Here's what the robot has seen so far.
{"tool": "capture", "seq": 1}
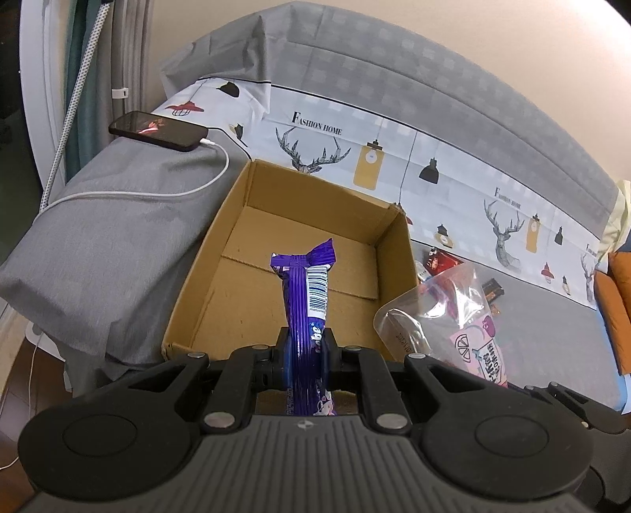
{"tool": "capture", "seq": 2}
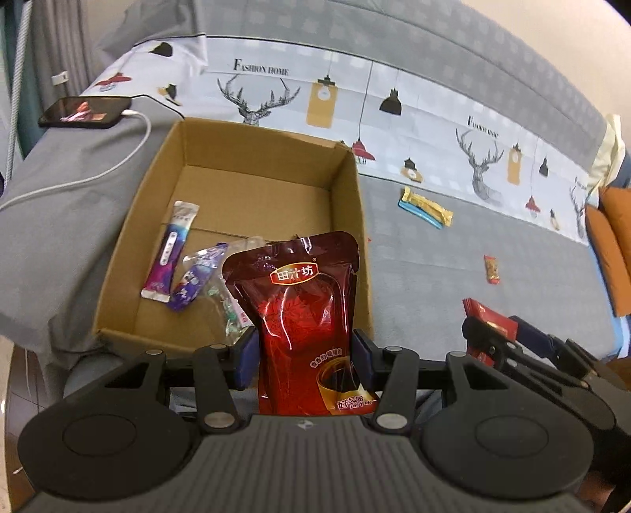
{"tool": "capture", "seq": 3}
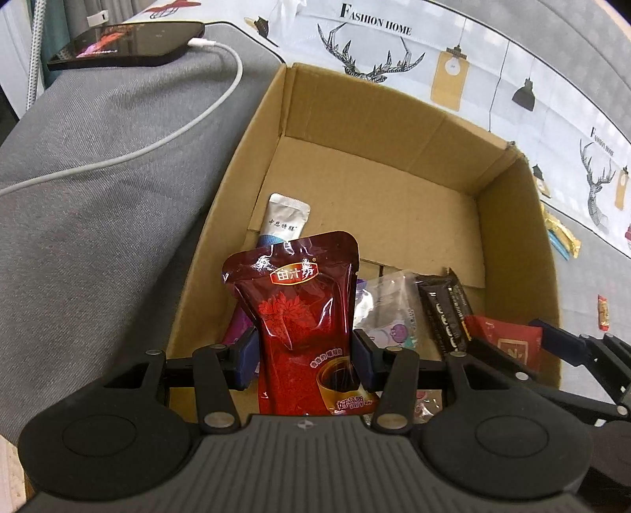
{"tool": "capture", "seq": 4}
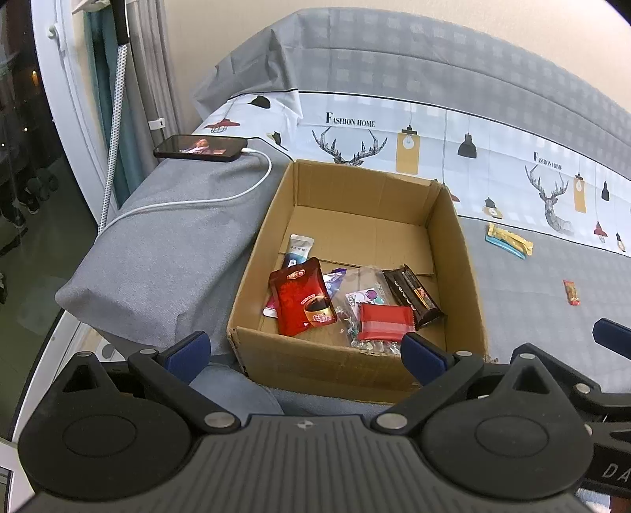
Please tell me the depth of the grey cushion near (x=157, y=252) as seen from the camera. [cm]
30.6 centimeters
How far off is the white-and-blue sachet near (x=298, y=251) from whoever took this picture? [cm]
47.6 centimeters
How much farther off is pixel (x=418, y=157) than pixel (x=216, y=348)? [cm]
36.1 centimeters
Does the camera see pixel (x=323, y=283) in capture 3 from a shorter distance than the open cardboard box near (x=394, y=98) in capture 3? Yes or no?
yes
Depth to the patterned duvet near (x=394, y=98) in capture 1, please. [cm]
63.3 centimeters
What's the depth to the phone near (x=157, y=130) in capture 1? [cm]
37.6 centimeters
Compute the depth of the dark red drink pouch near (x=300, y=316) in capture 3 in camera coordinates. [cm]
14.7 centimeters
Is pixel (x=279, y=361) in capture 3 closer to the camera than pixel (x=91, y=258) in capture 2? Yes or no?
yes
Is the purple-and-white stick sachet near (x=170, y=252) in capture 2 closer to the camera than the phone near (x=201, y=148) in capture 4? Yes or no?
yes
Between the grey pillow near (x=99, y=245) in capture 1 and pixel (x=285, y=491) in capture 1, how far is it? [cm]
30.2 centimeters
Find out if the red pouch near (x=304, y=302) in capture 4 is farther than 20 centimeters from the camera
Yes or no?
yes
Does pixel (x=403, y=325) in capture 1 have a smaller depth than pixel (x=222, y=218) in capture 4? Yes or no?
yes
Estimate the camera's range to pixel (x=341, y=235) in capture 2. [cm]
15.4 centimeters
